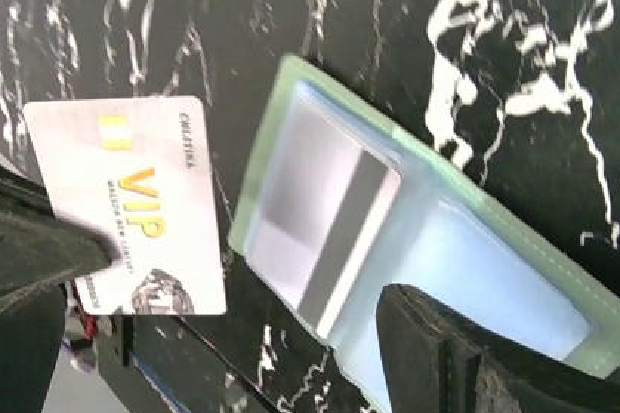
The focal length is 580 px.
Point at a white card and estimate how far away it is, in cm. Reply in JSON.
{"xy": [123, 162], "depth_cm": 17.7}
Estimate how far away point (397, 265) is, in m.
0.21
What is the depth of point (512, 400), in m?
0.08
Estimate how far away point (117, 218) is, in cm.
19.0
